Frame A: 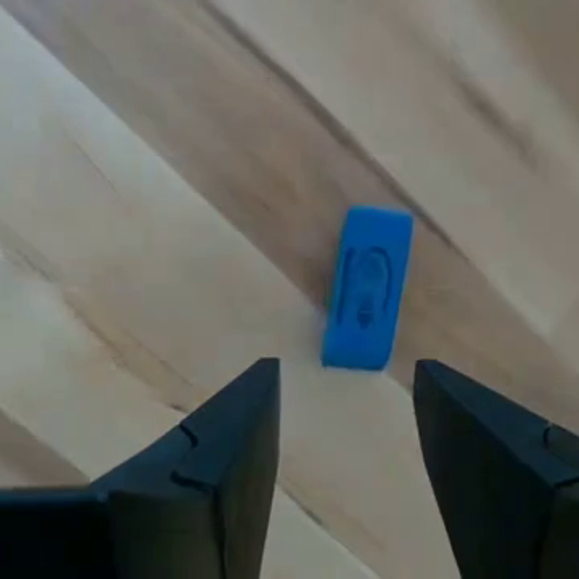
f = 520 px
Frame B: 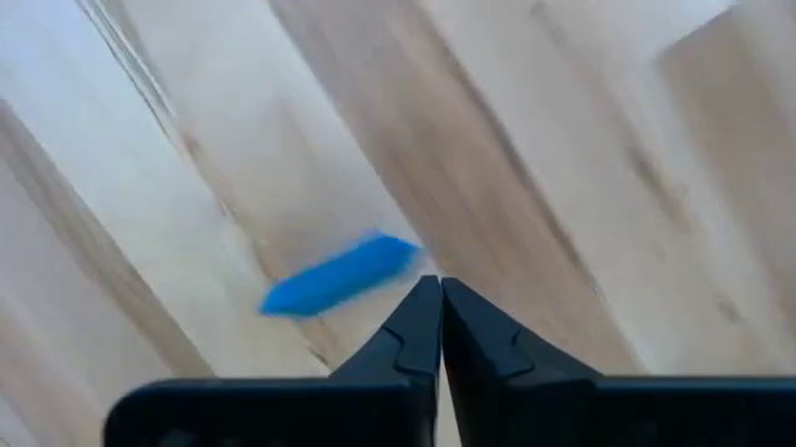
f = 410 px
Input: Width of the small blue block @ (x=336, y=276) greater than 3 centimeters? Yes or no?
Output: No.
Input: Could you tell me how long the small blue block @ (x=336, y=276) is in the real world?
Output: Roughly 5.9 centimeters.
